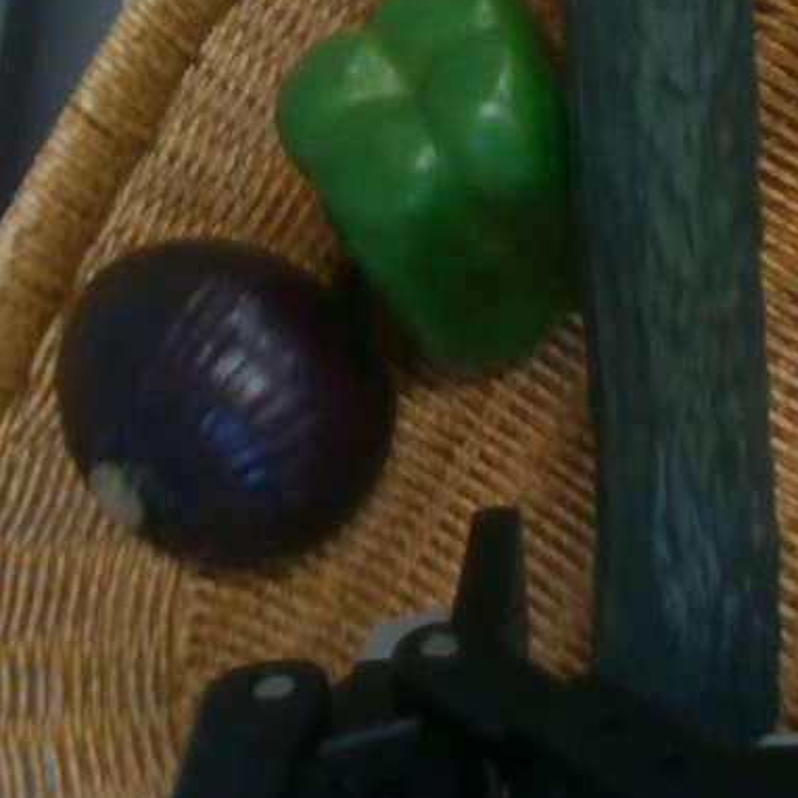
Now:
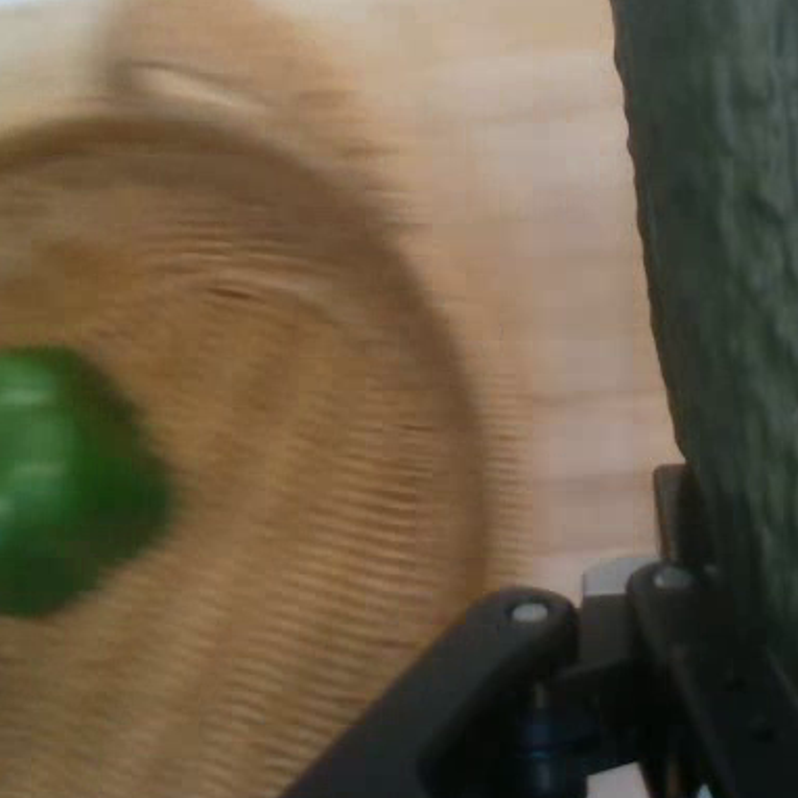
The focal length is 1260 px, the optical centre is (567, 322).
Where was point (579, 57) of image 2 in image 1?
out of view
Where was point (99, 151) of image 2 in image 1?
out of view
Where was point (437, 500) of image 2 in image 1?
out of view
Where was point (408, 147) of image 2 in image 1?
out of view
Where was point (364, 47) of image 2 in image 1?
out of view
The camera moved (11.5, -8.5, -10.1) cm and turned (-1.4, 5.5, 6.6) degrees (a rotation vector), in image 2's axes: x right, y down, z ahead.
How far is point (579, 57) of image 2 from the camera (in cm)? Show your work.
In image 1: out of view, so can't triangulate
Estimated depth ≈ 39.4 cm
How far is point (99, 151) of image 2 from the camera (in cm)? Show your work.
In image 1: out of view, so can't triangulate
Estimated depth ≈ 40.4 cm
